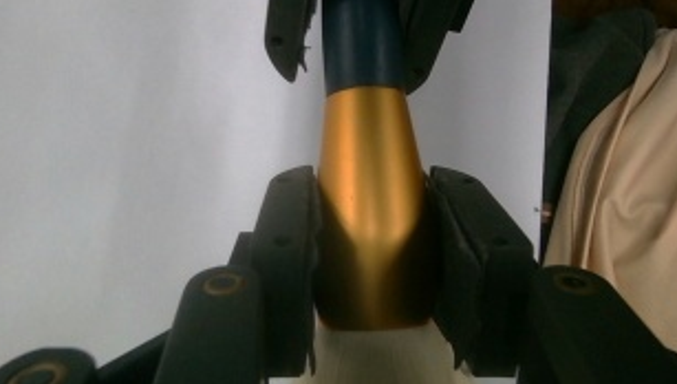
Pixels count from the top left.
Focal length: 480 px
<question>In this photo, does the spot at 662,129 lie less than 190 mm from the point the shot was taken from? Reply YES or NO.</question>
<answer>NO</answer>
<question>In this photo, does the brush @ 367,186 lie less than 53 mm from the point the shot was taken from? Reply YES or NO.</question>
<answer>NO</answer>
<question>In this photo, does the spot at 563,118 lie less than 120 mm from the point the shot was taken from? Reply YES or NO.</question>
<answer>NO</answer>
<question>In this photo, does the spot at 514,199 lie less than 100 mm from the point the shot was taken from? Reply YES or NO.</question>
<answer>NO</answer>
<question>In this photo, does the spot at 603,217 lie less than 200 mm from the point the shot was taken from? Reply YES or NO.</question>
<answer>NO</answer>
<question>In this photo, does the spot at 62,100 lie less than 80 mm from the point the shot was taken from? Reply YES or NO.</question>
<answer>NO</answer>
